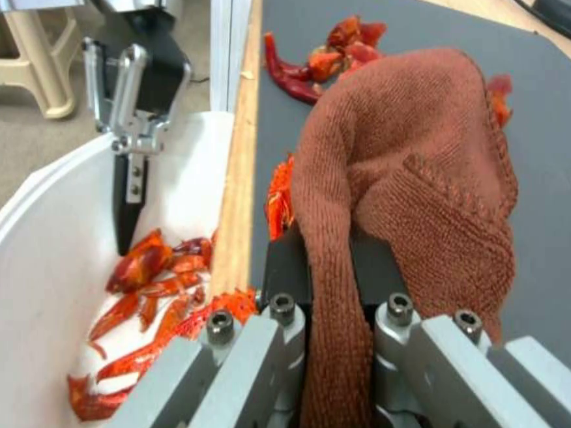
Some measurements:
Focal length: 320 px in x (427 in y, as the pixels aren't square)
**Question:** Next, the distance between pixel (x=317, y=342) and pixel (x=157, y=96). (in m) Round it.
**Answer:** approximately 0.22 metres

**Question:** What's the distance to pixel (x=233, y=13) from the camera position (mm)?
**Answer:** approximately 1070 millimetres

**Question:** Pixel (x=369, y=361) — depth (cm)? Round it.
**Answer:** approximately 9 centimetres

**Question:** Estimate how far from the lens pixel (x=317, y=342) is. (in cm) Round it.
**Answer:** approximately 9 centimetres

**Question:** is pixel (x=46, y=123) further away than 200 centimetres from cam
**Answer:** nope

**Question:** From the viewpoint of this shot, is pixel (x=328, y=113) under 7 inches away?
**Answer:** yep

